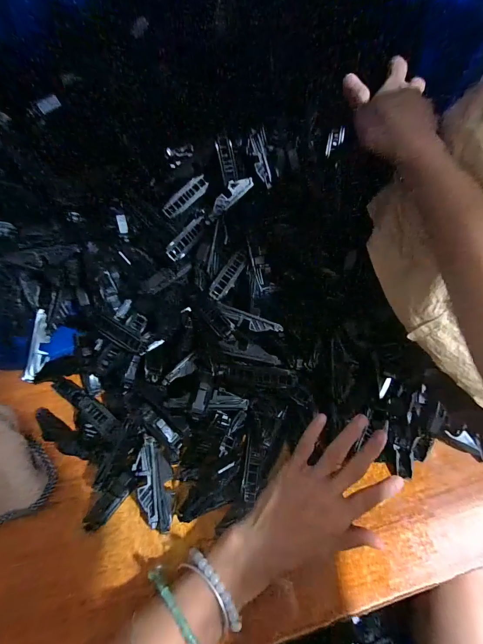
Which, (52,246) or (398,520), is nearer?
(398,520)

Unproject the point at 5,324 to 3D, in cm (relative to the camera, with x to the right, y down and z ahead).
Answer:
(-27.8, 0.3, 37.2)

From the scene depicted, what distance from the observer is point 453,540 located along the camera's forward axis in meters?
0.310

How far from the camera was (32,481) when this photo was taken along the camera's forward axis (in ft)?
1.004

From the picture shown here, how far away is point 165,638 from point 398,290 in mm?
356

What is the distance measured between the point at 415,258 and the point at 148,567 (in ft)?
1.262

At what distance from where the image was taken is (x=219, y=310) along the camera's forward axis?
0.361 m

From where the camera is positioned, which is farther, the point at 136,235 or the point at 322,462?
the point at 136,235

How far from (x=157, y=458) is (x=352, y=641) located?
0.614 meters

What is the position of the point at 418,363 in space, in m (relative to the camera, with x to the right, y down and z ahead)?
(0.195, 0.046, 0.347)

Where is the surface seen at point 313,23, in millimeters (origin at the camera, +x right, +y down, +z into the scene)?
(85, -351, 371)

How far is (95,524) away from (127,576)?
0.177 feet

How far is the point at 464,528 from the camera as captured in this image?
12.45 inches

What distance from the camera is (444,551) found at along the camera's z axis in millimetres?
304

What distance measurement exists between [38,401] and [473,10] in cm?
61.9

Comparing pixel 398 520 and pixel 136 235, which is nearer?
pixel 398 520

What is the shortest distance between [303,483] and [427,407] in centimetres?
16.5

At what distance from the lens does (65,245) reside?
374 mm

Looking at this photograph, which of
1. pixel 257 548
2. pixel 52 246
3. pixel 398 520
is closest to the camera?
pixel 257 548

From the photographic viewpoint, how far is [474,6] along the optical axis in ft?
1.030

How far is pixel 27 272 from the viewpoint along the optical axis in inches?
14.59

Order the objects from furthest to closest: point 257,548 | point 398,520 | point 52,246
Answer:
point 52,246 > point 398,520 > point 257,548

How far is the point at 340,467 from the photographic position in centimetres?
29.5
